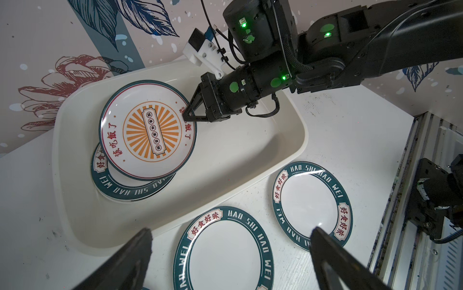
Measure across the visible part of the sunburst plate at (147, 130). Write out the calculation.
True size ≈ 18.4 cm
Opposite edges: (129, 84), (164, 176)
Apparent size = √((164 − 129)² + (176 − 84)²) = 98 px
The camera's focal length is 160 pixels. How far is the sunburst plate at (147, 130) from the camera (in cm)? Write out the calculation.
Distance = focal length × true size / apparent size = 160 × 18.4 / 98 = 30.0 cm
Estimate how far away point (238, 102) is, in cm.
26.4
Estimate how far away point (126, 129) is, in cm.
31.7
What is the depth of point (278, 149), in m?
0.418
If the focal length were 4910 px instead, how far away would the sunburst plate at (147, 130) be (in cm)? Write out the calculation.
Distance = focal length × true size / apparent size = 4910 × 18.4 / 98 = 921.9 cm
